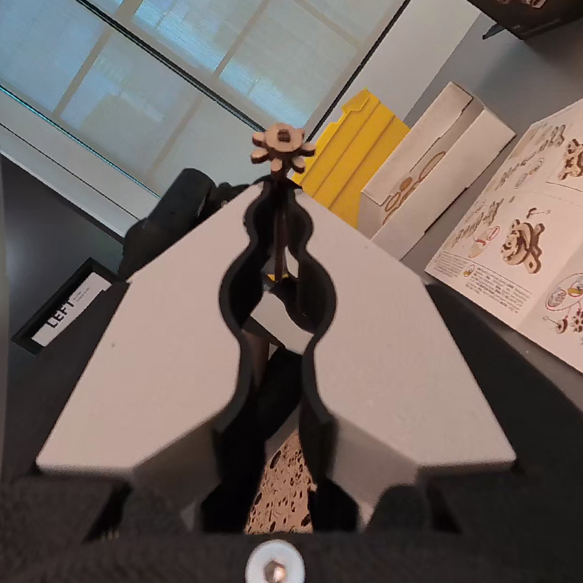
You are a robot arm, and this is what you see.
<question>How far into the scene is the spot at pixel [191, 284], counting from the camera? Give it in inches.</question>
<answer>3.7 in.</answer>
<question>Which has the larger distance to the camera, the spot at pixel [323, 58] or the spot at pixel [200, 365]?</question>
<answer>The spot at pixel [323, 58] is the farther one.</answer>
<question>I'd like to know the distance between the spot at pixel [200, 365] and the spot at pixel [323, 58]. Give it in inches.</question>
<answer>approx 125.7 in</answer>
<question>Is the spot at pixel [509, 265] more remote from the camera than the spot at pixel [229, 45]? (yes/no)</question>
<answer>no</answer>
